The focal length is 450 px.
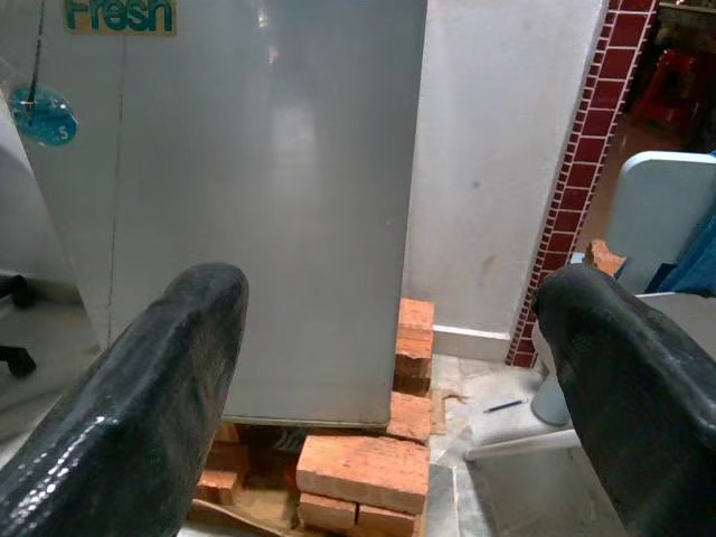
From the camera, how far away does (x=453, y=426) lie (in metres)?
0.978

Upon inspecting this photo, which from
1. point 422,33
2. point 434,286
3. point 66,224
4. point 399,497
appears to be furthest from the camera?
point 434,286

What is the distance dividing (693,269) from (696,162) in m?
0.168

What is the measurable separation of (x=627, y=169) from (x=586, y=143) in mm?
174

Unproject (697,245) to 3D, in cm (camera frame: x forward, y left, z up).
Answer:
(68.1, -51.9, 2.3)

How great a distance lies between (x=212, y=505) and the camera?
2.497ft

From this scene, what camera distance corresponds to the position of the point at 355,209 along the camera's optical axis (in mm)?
527

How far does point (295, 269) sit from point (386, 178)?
163 mm

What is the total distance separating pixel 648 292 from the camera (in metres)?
0.780

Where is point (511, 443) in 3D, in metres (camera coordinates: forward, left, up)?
(0.724, -0.251, -0.294)

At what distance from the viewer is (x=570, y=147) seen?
0.849m

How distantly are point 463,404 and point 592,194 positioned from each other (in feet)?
1.731

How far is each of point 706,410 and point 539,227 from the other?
96.7cm

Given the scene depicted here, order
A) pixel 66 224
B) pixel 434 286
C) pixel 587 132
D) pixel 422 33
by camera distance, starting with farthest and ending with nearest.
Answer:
pixel 434 286
pixel 587 132
pixel 66 224
pixel 422 33

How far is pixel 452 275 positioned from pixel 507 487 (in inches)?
17.61

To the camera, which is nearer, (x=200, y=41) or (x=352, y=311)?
(x=200, y=41)

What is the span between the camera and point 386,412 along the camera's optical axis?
0.724 meters

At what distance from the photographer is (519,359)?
1.098 m

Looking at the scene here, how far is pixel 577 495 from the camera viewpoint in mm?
851

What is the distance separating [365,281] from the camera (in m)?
0.578

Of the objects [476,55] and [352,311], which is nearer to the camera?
[352,311]

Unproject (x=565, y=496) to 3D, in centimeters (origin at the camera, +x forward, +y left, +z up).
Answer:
(84.9, -39.8, -44.6)
